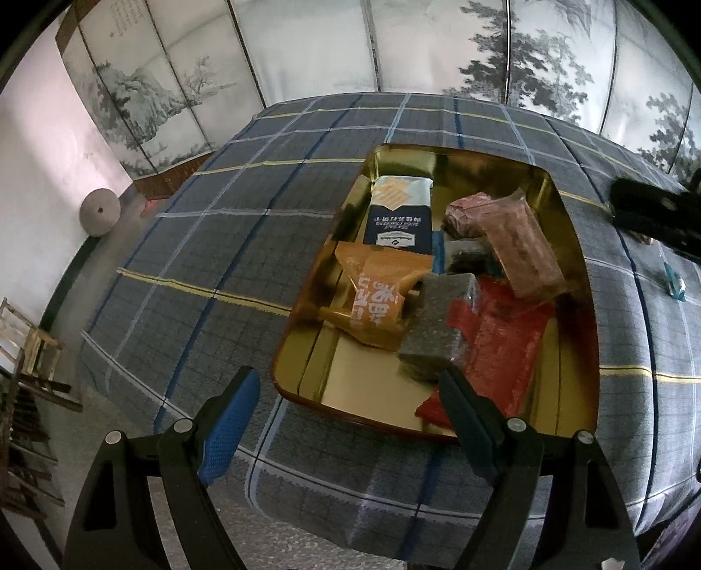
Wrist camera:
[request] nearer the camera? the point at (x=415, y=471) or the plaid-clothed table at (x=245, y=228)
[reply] The point at (x=415, y=471).
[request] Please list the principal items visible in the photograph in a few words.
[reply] Gold tray, wrapped packets, checked cloth, painted panels, gripper
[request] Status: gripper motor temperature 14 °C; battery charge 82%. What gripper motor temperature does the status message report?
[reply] The reported gripper motor temperature is 14 °C.
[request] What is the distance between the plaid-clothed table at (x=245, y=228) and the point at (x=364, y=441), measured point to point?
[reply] About 23.8 centimeters.
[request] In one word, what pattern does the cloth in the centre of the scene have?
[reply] Plaid
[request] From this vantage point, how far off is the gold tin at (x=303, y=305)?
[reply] About 15.6 centimeters.
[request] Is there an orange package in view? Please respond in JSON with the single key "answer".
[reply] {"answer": "yes"}
